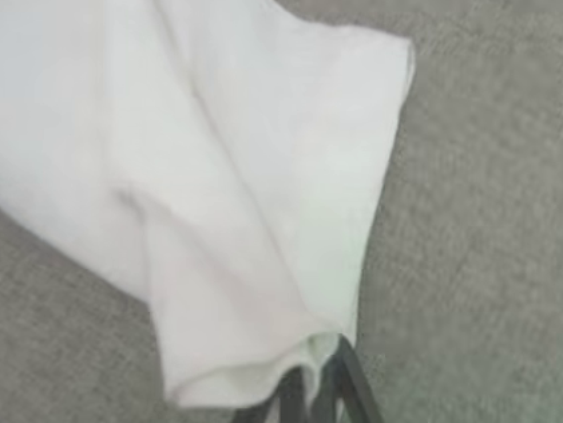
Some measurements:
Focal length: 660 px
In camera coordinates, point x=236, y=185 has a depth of 11.1 centimetres.
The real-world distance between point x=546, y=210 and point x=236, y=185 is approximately 6.8 centimetres.
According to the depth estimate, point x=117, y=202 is 11.2 centimetres from the camera.
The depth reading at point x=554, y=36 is 16.0 centimetres.
